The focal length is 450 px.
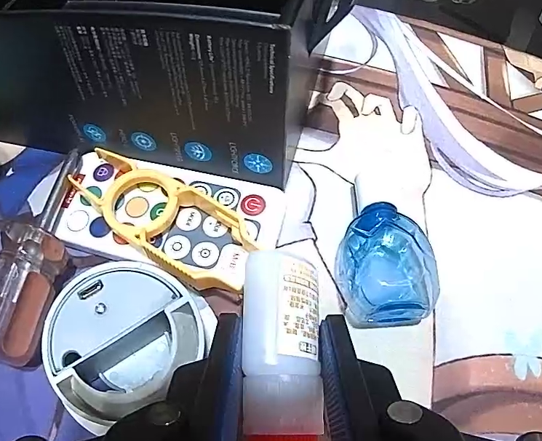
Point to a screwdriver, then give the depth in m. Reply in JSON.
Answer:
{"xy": [20, 268], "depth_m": 0.123}

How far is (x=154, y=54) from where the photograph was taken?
0.115 meters

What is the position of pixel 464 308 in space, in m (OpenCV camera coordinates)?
(0.066, 0.030, 0.141)

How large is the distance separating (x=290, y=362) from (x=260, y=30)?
81 mm

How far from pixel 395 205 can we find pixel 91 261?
108 millimetres

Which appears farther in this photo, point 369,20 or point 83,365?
point 369,20

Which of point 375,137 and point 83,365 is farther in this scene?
point 375,137

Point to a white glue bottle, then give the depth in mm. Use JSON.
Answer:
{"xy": [292, 290], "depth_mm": 116}

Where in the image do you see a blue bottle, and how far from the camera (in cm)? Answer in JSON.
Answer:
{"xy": [383, 268], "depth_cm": 13.3}

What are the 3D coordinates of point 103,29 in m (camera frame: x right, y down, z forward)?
(-0.047, -0.053, 0.111)

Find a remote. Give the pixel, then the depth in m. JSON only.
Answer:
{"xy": [187, 247], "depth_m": 0.148}

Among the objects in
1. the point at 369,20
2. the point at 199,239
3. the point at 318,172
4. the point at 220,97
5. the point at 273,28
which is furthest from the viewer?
the point at 369,20

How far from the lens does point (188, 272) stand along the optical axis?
0.441ft

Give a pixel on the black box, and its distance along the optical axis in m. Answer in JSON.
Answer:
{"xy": [143, 79], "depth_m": 0.124}

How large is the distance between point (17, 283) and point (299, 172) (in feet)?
0.355

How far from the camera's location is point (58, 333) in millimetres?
119

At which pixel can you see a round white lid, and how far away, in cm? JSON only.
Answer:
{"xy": [121, 341], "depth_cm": 11.9}

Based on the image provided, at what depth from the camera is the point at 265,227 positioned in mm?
153

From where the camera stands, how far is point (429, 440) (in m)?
0.063

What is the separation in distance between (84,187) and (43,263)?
0.039 metres

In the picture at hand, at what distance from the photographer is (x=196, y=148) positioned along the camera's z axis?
0.147 m

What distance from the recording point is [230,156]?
0.147 meters

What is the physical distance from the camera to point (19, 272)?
0.123 meters
